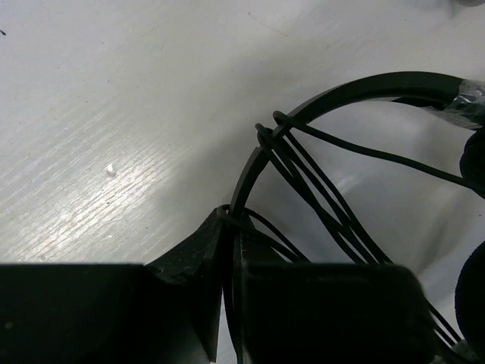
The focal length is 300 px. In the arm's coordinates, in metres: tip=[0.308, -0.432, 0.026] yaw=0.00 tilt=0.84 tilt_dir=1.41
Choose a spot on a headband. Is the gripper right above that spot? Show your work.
Headband: at (333, 91)
Spot straight below the gripper: (227, 215)
Offset right in the image ≈ 0.030 m
Offset up in the image ≈ 0.053 m
Image right, in the arm's axes = (cos(yaw), sin(yaw)) = (cos(0.00), sin(0.00)) = (1.000, 0.000)
Image up, in the arm's axes = (-sin(yaw), cos(yaw)) = (0.000, 1.000)
Move = offset right * image right + offset up * image up = 0.030 * (1.000, 0.000) + 0.053 * (0.000, 1.000) = (0.030, 0.053) m
Target = tip + move = (0.308, -0.432) + (0.030, 0.053) = (0.338, -0.379) m
Length of the move = sqrt(0.030^2 + 0.053^2) = 0.061 m
Lined up (within 0.02 m)? 0.061 >= 0.02, so no
